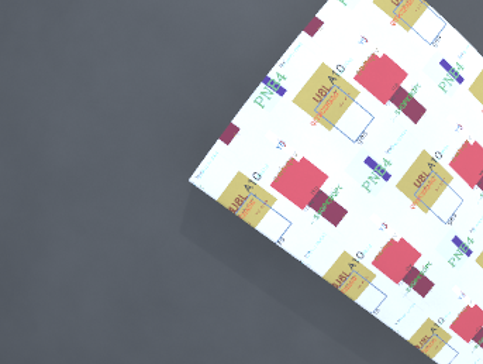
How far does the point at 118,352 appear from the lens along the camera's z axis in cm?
21.1

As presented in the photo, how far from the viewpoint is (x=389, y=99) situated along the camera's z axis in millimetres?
173

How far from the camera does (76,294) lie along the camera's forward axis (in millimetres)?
207

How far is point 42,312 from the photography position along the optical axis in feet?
0.68

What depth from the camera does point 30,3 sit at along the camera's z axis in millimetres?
189

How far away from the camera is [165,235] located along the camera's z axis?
0.20m

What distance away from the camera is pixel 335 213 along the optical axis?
7.04 inches
